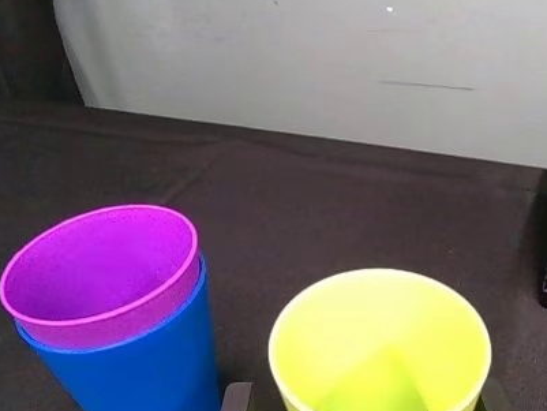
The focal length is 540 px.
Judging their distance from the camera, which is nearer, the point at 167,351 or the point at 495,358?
the point at 167,351

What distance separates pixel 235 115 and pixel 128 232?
646 mm

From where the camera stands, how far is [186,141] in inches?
19.08

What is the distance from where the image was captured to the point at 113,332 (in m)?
0.163

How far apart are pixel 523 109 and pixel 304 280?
0.436 meters

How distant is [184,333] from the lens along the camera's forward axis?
180 millimetres

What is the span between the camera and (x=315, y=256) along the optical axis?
1.062ft

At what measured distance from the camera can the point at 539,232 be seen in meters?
0.312

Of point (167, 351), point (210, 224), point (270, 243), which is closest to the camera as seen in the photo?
point (167, 351)

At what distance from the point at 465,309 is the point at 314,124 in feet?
2.086

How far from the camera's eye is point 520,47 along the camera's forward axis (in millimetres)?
575

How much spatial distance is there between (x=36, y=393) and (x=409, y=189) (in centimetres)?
25.7

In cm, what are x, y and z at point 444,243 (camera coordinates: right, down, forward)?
(10.3, 2.3, 31.6)

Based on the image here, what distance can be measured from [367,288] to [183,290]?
60 mm

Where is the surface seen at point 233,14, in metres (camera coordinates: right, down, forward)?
(-0.052, -0.259, 0.752)

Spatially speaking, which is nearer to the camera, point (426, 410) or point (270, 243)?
point (426, 410)

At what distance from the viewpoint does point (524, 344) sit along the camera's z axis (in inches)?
9.59

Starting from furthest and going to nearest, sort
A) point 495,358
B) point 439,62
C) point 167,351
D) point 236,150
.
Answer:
point 439,62 → point 236,150 → point 495,358 → point 167,351

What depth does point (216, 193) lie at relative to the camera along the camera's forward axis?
40.1 centimetres

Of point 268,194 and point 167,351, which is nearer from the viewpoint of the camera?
point 167,351

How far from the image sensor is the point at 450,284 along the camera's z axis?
0.938 ft

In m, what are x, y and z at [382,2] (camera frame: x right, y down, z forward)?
(0.129, -0.239, 0.634)

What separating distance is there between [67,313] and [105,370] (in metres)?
0.043
